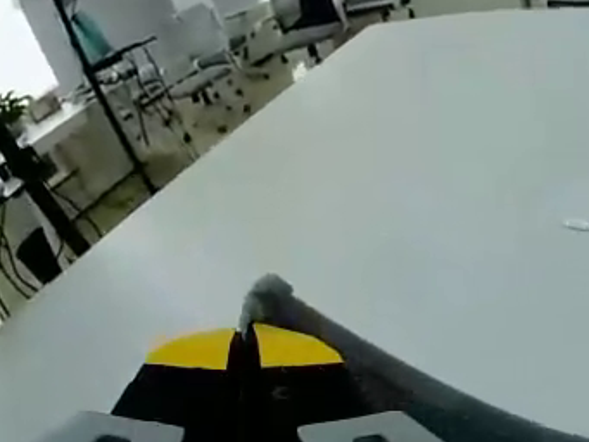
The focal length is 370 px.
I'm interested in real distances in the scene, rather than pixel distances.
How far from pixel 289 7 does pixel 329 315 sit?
269.7 centimetres

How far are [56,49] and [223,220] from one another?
14.839 ft

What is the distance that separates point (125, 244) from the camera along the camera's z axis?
0.389 meters

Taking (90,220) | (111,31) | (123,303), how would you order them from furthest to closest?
(111,31)
(90,220)
(123,303)

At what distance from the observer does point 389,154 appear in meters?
0.357

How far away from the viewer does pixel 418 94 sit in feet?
1.421

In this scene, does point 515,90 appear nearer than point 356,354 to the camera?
No

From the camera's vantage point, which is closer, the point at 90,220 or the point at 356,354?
the point at 356,354

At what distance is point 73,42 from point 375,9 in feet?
6.425

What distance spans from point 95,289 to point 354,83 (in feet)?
1.508

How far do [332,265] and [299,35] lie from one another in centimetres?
231.3

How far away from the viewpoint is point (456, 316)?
7.92 inches

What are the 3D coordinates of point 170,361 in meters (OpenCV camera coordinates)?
(-0.032, 0.039, 0.090)

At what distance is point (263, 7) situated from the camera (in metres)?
2.964

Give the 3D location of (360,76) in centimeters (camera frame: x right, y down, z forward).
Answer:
(11.1, -22.7, 55.0)

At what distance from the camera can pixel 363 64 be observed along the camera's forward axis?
591mm

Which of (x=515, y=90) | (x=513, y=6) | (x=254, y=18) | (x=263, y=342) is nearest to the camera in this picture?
(x=263, y=342)

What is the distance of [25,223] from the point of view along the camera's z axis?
1.761m

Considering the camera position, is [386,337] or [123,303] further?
[123,303]

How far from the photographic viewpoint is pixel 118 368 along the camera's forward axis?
0.245 m

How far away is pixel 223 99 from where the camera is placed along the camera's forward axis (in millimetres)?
3290

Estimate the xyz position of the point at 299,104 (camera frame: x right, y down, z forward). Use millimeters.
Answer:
(11, -177, 540)

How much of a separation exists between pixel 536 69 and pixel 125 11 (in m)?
4.756
